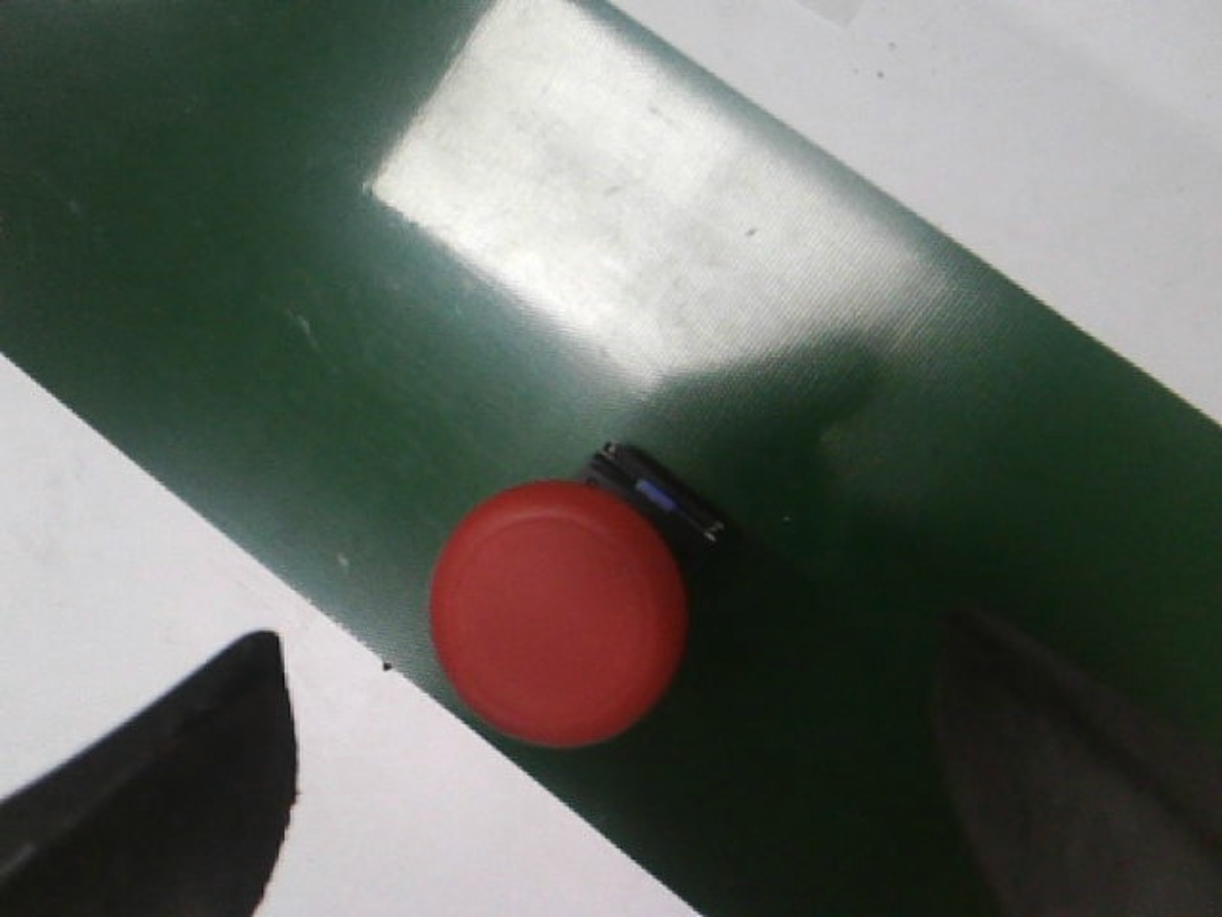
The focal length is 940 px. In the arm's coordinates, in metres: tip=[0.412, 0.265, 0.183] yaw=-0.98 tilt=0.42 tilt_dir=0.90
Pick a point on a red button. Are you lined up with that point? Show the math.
Red button: pixel (558, 587)
Spot straight below the gripper: (638, 678)
Error right in the image ≈ -0.010 m
Error up in the image ≈ 0.012 m
Image right, in the arm's axes = (cos(yaw), sin(yaw)) = (cos(-0.98), sin(-0.98)) = (0.557, -0.830)
Image up, in the arm's axes = (-sin(yaw), cos(yaw)) = (0.830, 0.557)
Move = error right × image right + error up × image up = -0.010 × (0.557, -0.830) + 0.012 × (0.830, 0.557) = (0.004, 0.015) m
Target = tip + move = (0.412, 0.265) + (0.004, 0.015) = (0.416, 0.280) m
Length of the move = √(0.004² + 0.015²) = 0.016 m
Lined up (within 0.02 m)? 0.016 < 0.02, so yes
